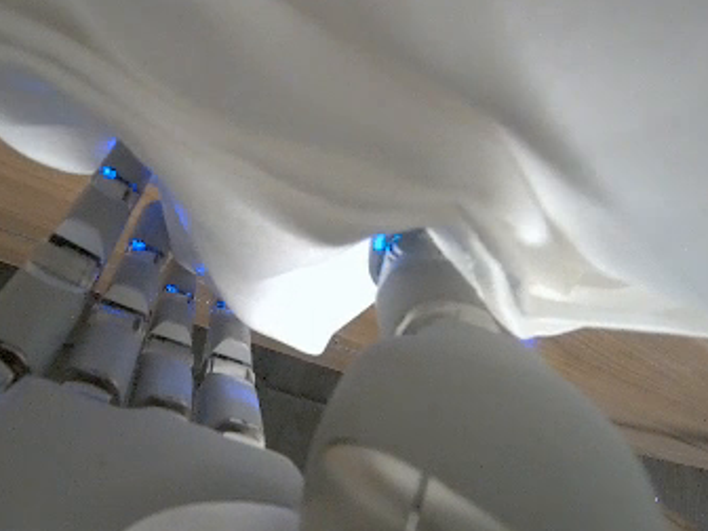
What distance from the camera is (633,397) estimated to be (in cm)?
46.4

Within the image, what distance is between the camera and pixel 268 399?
90.6 cm

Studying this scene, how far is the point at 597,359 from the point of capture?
349 mm

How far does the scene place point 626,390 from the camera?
1.444ft

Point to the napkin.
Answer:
(470, 95)

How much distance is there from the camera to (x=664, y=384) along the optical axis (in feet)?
1.258
